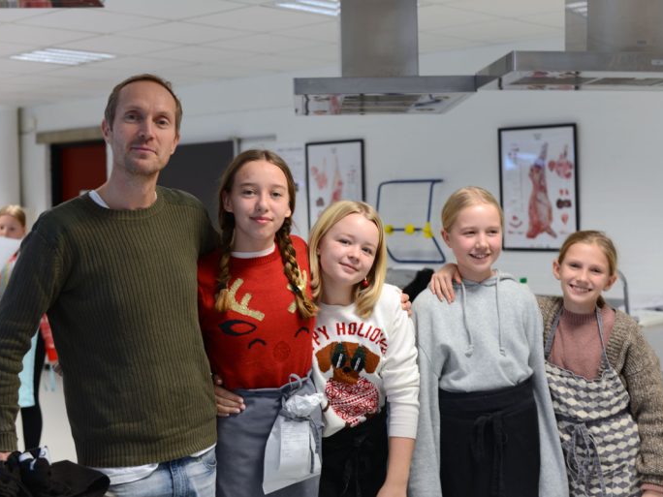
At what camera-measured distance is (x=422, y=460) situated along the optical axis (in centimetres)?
180

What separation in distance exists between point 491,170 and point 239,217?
3468 mm

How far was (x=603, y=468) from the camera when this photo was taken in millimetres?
1853

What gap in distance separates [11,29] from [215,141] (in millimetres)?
2238

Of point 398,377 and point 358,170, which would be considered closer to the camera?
point 398,377

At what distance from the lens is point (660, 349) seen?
278cm

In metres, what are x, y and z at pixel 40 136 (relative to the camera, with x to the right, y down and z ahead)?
(-2.79, -1.08, 7.81)

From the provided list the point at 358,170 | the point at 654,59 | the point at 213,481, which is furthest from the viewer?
the point at 358,170

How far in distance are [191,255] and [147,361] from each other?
23 centimetres

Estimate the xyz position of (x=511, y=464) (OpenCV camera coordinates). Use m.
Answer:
(0.40, 0.49, 1.82)

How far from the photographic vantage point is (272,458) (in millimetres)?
1636

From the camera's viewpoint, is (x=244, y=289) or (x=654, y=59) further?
(x=654, y=59)

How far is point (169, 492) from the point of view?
5.05ft

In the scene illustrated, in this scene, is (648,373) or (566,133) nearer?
(648,373)

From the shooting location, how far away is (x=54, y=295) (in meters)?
1.47

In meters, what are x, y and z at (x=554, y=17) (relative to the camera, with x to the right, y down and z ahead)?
(1.14, -1.17, 4.12)

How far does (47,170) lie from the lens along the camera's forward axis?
787 cm

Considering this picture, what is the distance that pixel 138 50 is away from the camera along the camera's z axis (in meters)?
4.91

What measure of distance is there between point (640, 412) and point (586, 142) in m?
2.91

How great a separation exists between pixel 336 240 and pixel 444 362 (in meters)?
0.37

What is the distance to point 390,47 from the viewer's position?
9.32 feet

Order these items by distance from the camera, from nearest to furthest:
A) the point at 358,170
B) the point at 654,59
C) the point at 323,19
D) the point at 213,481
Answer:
1. the point at 213,481
2. the point at 654,59
3. the point at 323,19
4. the point at 358,170

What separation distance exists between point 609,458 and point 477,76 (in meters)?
1.23
